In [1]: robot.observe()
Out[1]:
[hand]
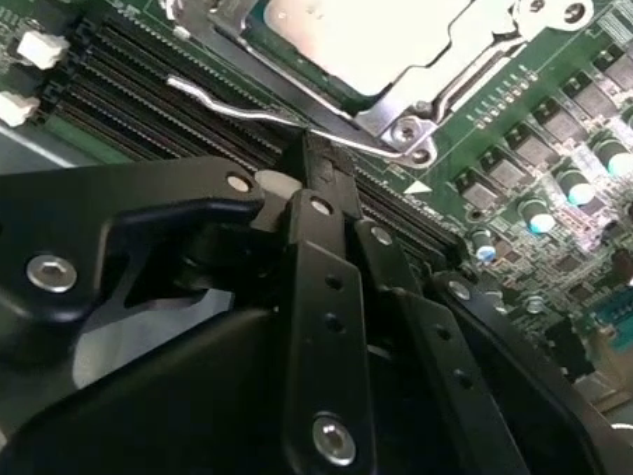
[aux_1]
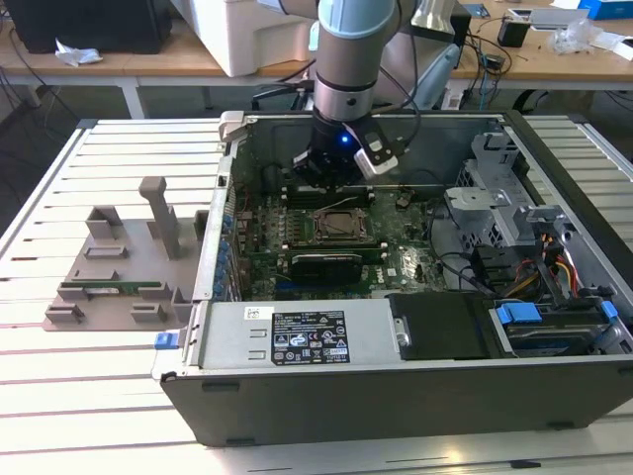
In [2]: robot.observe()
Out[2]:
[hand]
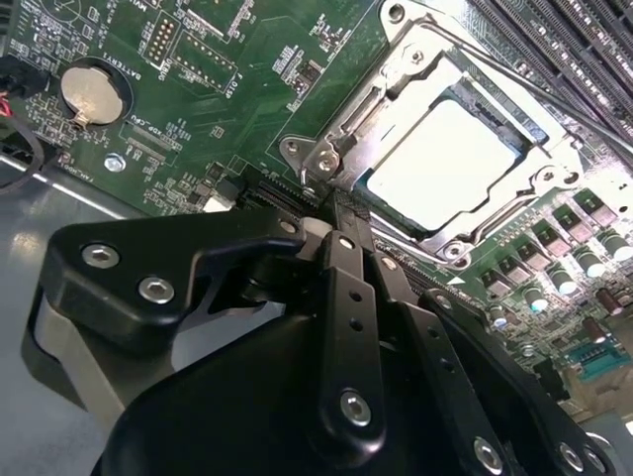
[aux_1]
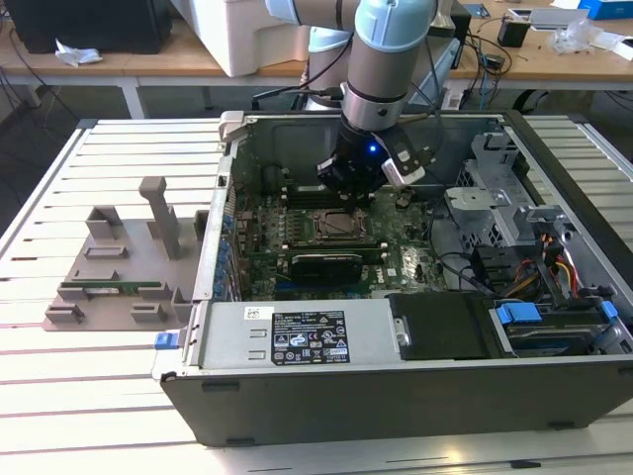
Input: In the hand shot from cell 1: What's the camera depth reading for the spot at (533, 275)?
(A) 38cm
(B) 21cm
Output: B
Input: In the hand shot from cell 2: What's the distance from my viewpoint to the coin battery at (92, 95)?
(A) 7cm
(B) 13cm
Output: B
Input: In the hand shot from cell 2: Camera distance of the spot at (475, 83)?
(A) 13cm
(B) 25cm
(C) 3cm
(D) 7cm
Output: A
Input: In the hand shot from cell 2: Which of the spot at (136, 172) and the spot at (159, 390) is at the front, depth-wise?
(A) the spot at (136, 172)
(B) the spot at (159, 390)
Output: B
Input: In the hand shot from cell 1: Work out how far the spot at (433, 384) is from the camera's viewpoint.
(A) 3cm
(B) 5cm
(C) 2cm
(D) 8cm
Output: D
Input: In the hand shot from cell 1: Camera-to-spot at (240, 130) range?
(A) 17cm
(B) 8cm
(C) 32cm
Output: A
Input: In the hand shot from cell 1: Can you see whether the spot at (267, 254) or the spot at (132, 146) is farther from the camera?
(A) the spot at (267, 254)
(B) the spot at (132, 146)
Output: B
